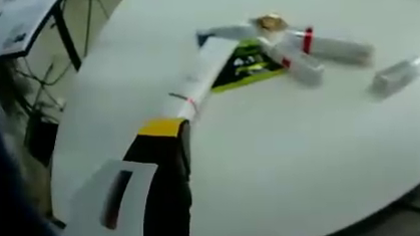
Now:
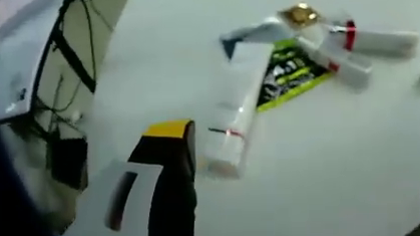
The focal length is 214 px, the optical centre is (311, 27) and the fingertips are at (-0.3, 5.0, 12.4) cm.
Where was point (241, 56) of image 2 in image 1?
[209, 48]
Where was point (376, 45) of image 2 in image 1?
[331, 51]
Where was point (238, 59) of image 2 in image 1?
[206, 50]
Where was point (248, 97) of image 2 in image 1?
[205, 80]
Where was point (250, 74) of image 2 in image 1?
[212, 62]
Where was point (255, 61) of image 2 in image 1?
[218, 52]
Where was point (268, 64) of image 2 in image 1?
[230, 56]
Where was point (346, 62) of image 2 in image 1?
[298, 60]
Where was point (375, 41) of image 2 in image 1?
[330, 47]
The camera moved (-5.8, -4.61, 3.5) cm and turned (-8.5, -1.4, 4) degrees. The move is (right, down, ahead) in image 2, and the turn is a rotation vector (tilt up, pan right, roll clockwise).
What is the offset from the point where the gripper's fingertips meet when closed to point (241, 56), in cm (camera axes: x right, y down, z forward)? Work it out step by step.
Match in image 1: (209, 48)
Lens distortion: large, but it has little effect on this depth
Without the rotation = (209, 48) rotated by (8.5, 1.4, -4) degrees = (216, 23)
Shift in y = 23 - 56 = -33 px
Pixels from centre = 23 - 27 = -4 px
Depth = (focal length * move down - pixels from centre * move ahead) / shift = (214 * (-4.61) - (-4) * 3.5) / (-33) = (-986.54 - (-14)) / (-33) = -972.54 / (-33) = 29.5 cm
Right of the camera ≈ -10.2 cm
Down from the camera ≈ 4.2 cm
From the fingertips = (right, down, depth) - fingertips = (-10.2, 4.2, 29.5) - (-0.3, 5.0, 12.4) = (-9.9, -0.8, 17.1) cm
Would the fingertips close on that exact spot? no
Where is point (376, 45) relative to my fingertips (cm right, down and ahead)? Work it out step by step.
Match in image 1: (331, 51)
Lens distortion: small
Without the rotation = (331, 51) rotated by (8.5, 1.4, -4) degrees = (337, 18)
Shift in x = 337 - 376 = -39 px
Pixels from centre = 337 - 311 = 26 px
Depth = (focal length * move right - pixels from centre * move ahead) / shift = (214 * (-5.8) - 26 * 3.5) / (-39) = (-1241.2 - 91) / (-39) = -1332.2 / (-39) = 34.2 cm
Right of the camera ≈ 10.7 cm
Down from the camera ≈ 3.0 cm
From the fingertips = (right, down, depth) - fingertips = (10.7, 3.0, 34.2) - (-0.3, 5.0, 12.4) = (11.0, -2.0, 21.8) cm
Would the fingertips close on that exact spot? no
